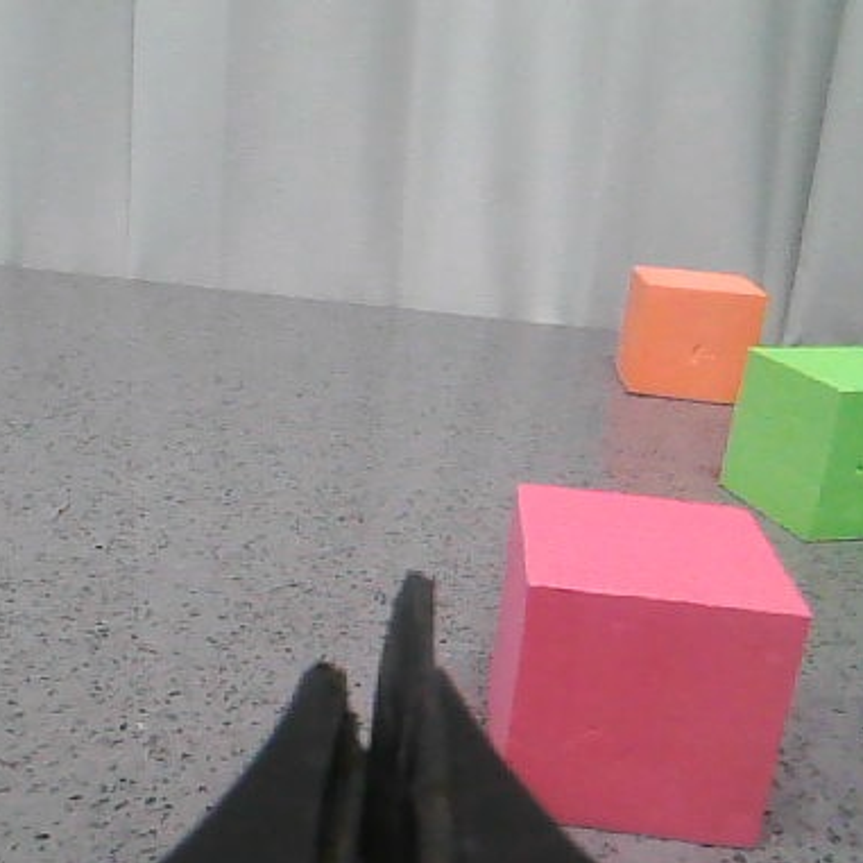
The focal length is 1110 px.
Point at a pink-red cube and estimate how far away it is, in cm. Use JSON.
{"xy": [644, 658], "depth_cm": 24.0}
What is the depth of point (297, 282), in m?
0.755
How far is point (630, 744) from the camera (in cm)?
24.8
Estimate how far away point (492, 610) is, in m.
0.354
